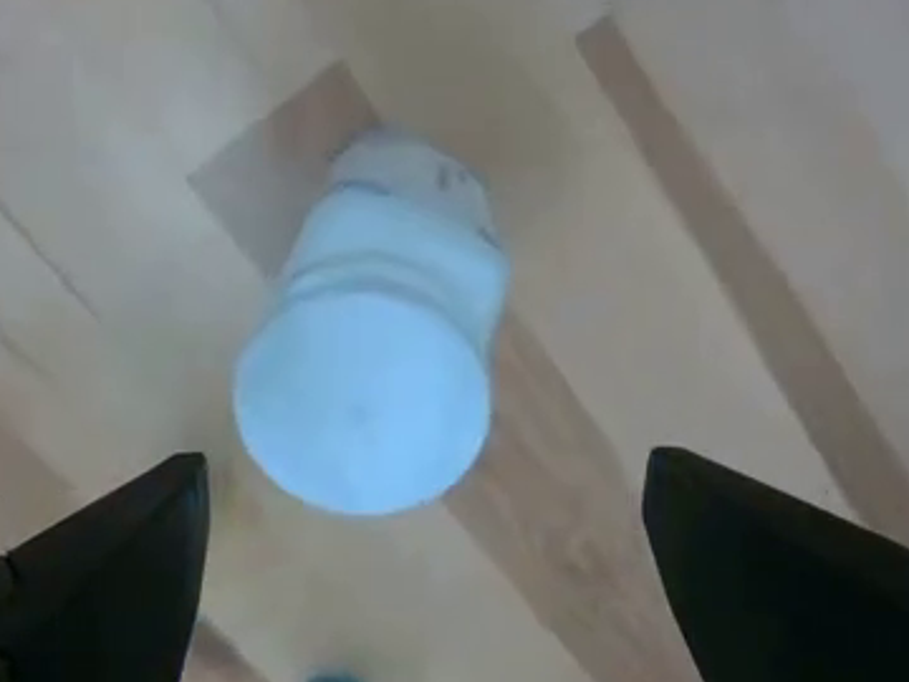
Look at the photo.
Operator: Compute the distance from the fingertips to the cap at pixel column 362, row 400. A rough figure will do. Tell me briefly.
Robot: Approximately 2cm.
